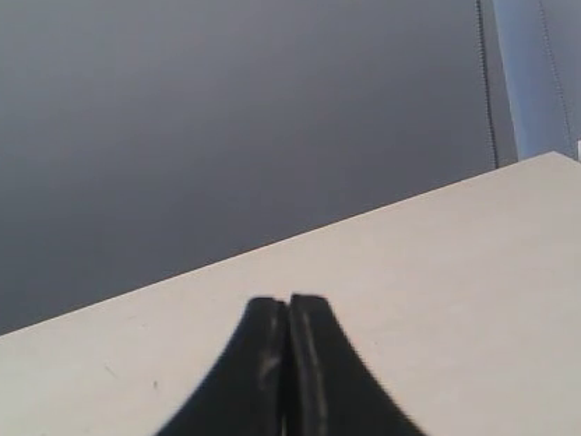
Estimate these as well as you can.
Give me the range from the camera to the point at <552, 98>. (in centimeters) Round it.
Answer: 96 cm
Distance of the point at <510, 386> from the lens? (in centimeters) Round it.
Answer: 44 cm
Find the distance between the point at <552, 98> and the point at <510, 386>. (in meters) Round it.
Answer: 0.63 m
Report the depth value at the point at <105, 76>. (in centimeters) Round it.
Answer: 84 cm
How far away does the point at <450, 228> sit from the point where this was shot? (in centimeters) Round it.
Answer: 64 cm
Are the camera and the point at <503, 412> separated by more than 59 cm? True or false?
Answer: False
